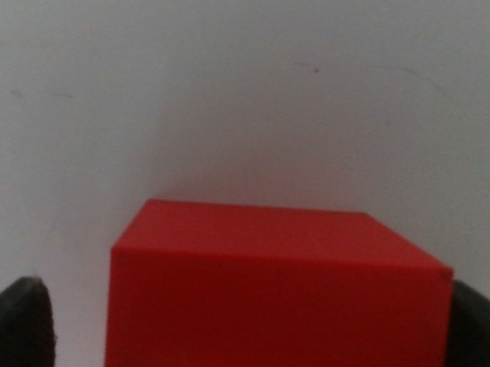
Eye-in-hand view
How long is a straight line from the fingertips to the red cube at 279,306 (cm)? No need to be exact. 3 cm
